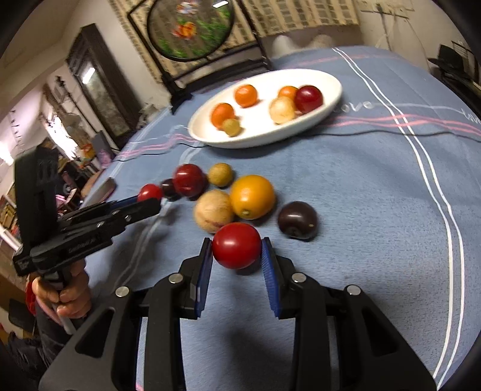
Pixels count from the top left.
<question>With x set to the smaller red fruit at (151, 190)'s center column, would img[:, :x] contain the yellow fruit at (252, 196)'s center?</question>
<answer>no</answer>
<question>A person faces the camera. To push the smaller red fruit at (151, 190) toward the yellow fruit at (252, 196), which way should they slide it, their right or left?</question>
<answer>left</answer>
